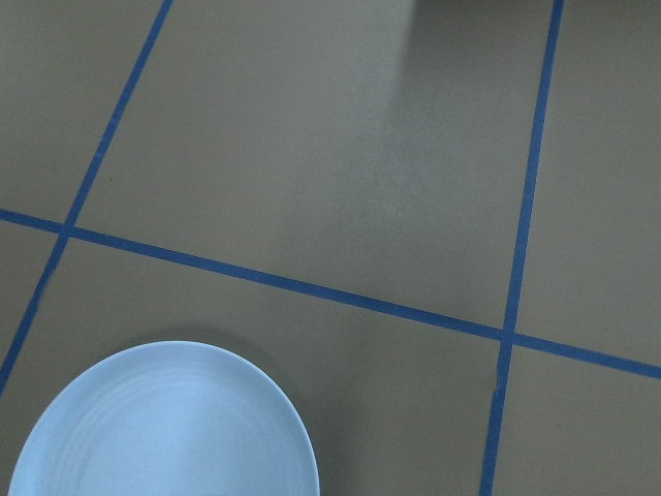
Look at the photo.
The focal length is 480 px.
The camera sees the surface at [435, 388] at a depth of 39.0 centimetres.
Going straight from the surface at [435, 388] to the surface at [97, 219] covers 33.2 centimetres.
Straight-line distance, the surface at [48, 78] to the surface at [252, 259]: 28.7 centimetres.
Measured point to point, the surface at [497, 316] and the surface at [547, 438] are 10.2 centimetres apart.
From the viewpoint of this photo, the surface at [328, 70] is 47.6 centimetres away.
